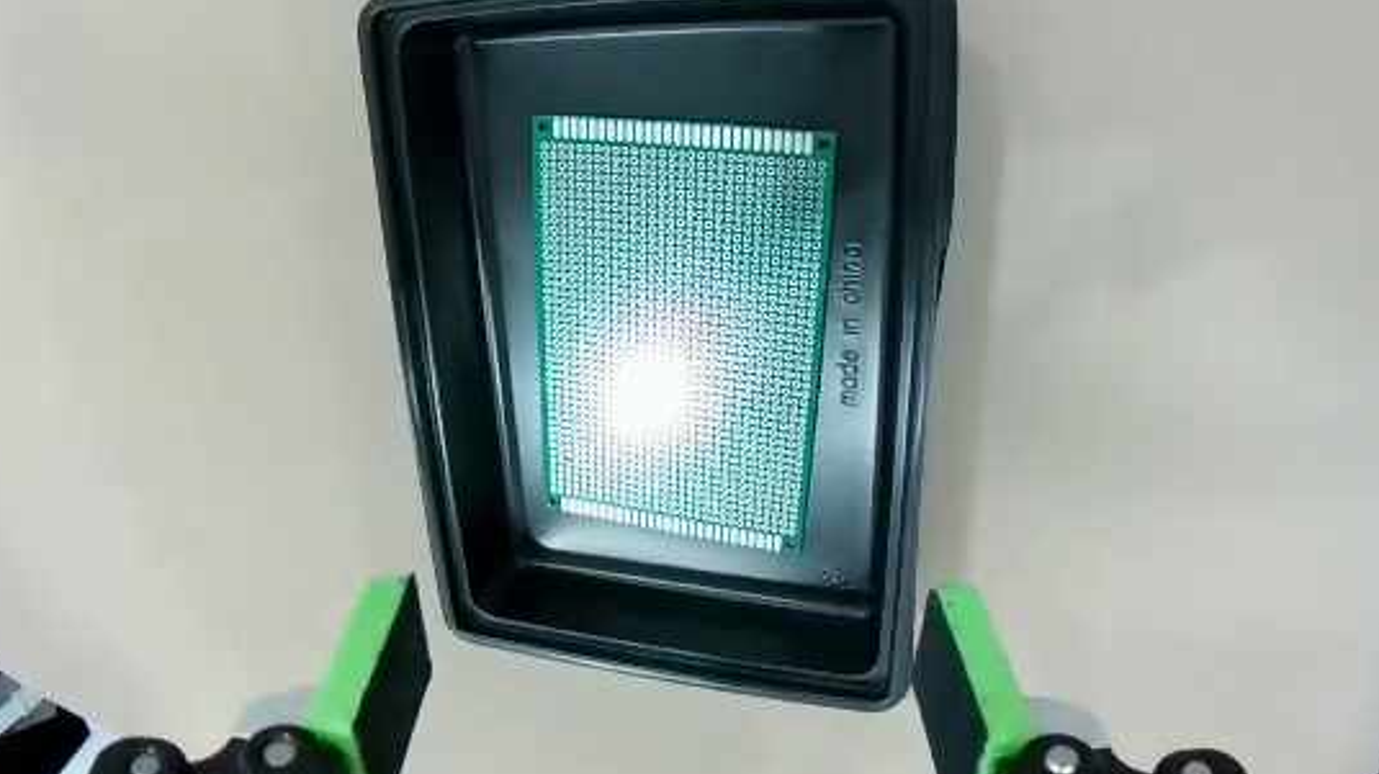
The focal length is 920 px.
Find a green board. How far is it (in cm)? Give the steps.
Location: (685, 232)
Edge pixels: (540, 326), (820, 341)
Size in the image = √((820 − 540)² + (341 − 326)²) = 280 px
Actual size ≈ 7.8 cm
Depth = focal length × actual size / size in the image = 920 × 7.8 / 280 = 25.6 cm
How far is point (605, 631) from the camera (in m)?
0.263
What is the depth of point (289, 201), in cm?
27.4
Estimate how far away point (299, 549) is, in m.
0.329
